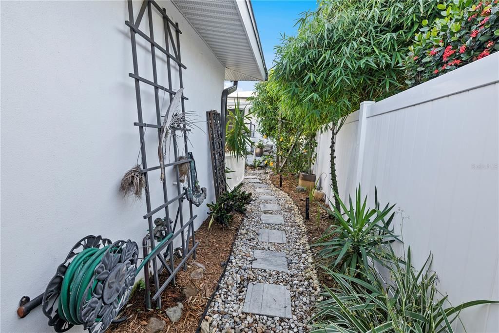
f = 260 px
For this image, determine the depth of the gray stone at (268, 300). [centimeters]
200.5
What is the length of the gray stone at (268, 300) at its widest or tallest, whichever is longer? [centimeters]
35.1
